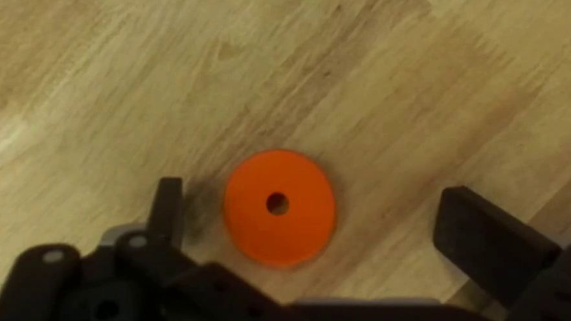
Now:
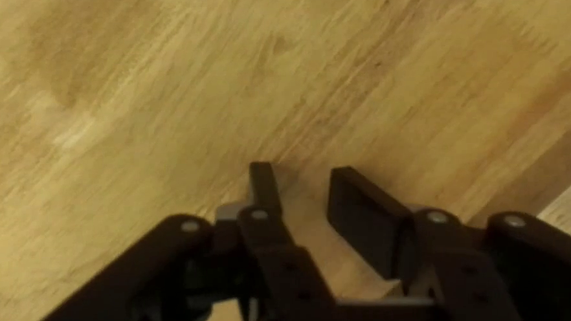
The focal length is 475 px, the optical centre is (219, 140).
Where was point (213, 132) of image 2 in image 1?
[151, 141]
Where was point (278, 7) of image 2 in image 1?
[224, 10]
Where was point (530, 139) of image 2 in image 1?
[482, 158]
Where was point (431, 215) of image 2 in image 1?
on the gripper
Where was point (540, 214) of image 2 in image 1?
hidden
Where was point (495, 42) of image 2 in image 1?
[449, 54]
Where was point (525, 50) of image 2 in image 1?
[480, 64]
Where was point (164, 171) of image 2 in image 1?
[97, 181]
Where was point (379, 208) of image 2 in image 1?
on the gripper
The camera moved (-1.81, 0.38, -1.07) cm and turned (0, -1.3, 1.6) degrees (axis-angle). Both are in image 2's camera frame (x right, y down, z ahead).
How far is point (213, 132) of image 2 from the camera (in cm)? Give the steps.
In image 1: (151, 141)
Lens distortion: small
Corrected for the turn = (151, 141) rotated by (0, 1.3, -1.6) degrees = (162, 143)
Disparity in x = 162 - 213 = -51 px
Pixels from centre = 162 - 219 = -57 px
Depth = (focal length × move right - pixels from centre × move ahead) / disparity = (475 × (-1.81) - (-57) × (-1.07)) / (-51) = (-859.75 - 60.99) / (-51) = -920.74 / (-51) = 18.1 cm
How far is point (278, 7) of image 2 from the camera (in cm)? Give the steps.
In image 1: (224, 10)
Lens distortion: small
Corrected for the turn = (224, 10) rotated by (0, 1.3, -1.6) degrees = (231, 10)
Disparity in x = 231 - 278 = -47 px
Pixels from centre = 231 - 219 = 12 px
Depth = (focal length × move right - pixels from centre × move ahead) / disparity = (475 × (-1.81) - 12 × (-1.07)) / (-47) = (-859.75 - (-12.84)) / (-47) = -846.91 / (-47) = 18.0 cm
